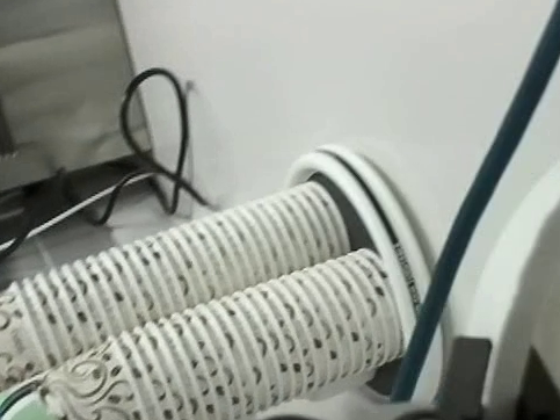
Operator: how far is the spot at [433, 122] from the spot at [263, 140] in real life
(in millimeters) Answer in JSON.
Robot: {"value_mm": 363}
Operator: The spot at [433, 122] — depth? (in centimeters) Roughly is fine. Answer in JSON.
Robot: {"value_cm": 57}
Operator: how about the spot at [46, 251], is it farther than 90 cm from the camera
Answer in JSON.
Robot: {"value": true}
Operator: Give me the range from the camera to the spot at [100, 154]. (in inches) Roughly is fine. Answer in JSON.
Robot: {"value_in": 61}
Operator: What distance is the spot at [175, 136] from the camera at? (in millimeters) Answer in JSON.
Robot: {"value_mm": 1286}
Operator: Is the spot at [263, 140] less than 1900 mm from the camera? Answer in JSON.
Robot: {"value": true}
